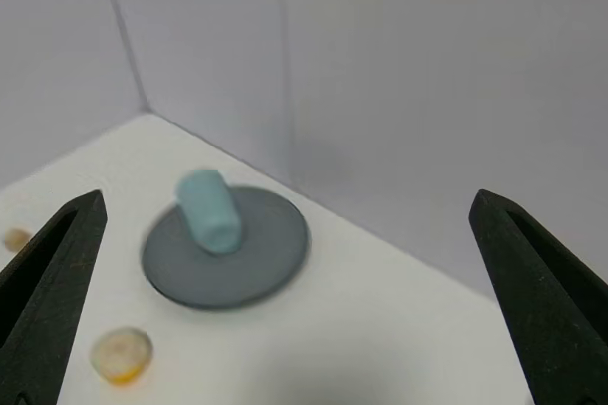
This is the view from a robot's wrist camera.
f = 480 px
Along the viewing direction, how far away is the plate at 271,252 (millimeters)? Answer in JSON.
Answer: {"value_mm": 665}
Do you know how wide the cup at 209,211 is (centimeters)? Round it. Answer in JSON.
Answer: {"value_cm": 7}
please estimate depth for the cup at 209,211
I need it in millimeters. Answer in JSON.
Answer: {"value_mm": 634}
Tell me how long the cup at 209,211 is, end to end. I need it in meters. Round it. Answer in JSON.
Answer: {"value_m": 0.13}
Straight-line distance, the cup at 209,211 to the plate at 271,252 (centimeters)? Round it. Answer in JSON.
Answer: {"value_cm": 10}
